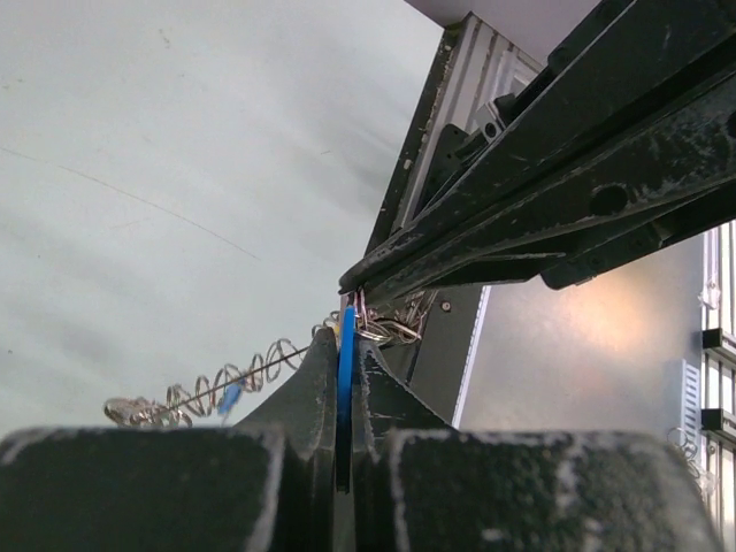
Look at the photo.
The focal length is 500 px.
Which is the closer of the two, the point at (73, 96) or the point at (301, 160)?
The point at (73, 96).
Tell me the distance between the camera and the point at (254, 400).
Roughly 429 millimeters.
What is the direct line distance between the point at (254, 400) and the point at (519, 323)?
Roughly 319 millimeters.
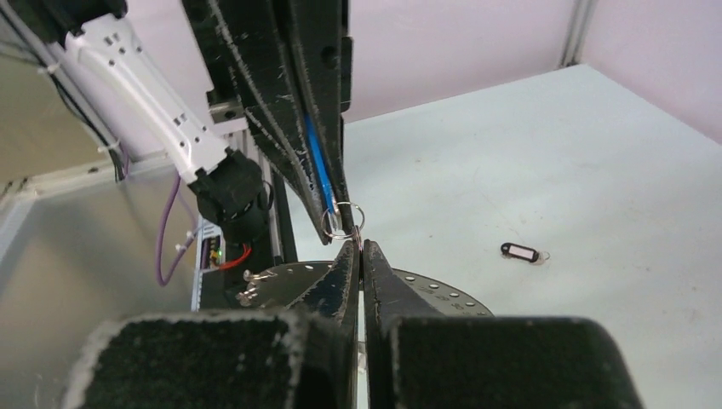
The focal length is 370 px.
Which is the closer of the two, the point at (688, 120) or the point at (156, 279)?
The point at (156, 279).
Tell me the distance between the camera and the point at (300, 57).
Roughly 148 millimeters.
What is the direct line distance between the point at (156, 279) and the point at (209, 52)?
Roughly 480 millimeters.
